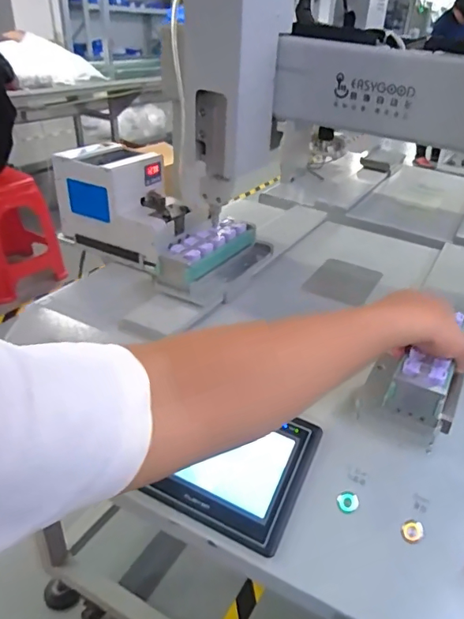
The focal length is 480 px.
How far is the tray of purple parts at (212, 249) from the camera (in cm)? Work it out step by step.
Endpoints: (158, 281), (247, 222)
Physical size ≈ 16.2 cm
Size in the image = √((247 - 158)² + (281 - 222)²) = 107 px
Depth = focal length × physical size / size in the image = 480 × 16.2 / 107 = 72.7 cm
